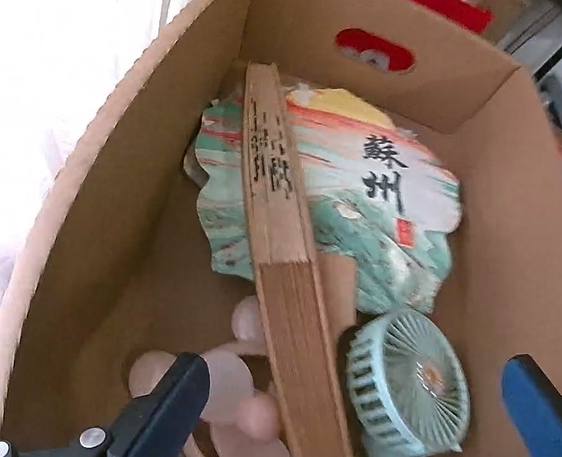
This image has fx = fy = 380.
greater camera distance (the spot at pixel (180, 0), the spot at pixel (75, 161))	spot at pixel (180, 0)
lens-to-spot at pixel (482, 57) distance (cm)	25
depth at the spot at pixel (344, 126) (cm)	28
distance camera to the spot at pixel (200, 237) (cm)	23
line length the spot at pixel (180, 0) to the spot at pixel (241, 63) (cm)	8
measured depth of the spot at pixel (241, 63) (cm)	31
range to the spot at pixel (141, 225) (cm)	20
